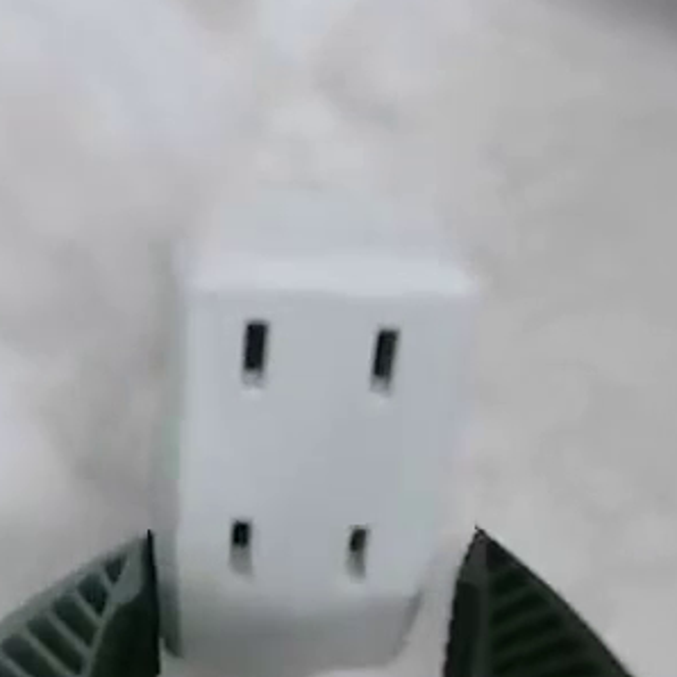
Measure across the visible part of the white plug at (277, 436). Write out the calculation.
True size ≈ 2.8 cm
Edge pixels: (168, 427), (453, 451)
Size in the image = √((453 − 168)² + (451 − 427)²) = 286 px
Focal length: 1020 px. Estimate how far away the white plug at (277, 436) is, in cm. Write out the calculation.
Distance = focal length × true size / size in the image = 1020 × 2.8 / 286 = 10.0 cm
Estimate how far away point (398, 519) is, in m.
0.103
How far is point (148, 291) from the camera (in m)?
0.117
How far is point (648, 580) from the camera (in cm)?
13.2
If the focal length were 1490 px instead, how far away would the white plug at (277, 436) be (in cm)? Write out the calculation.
Distance = focal length × true size / size in the image = 1490 × 2.8 / 286 = 14.6 cm
